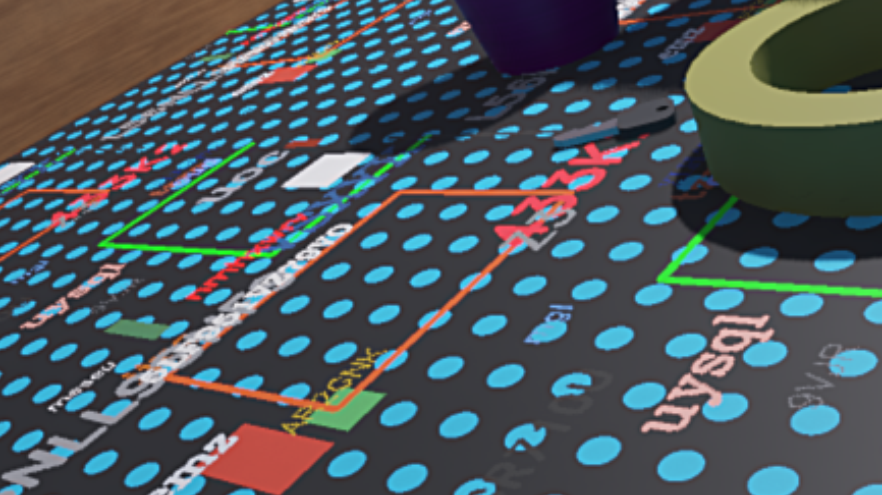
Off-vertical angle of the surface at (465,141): 90°
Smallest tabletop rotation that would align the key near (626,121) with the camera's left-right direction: 9°
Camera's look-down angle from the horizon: 23°
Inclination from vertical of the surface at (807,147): 0°
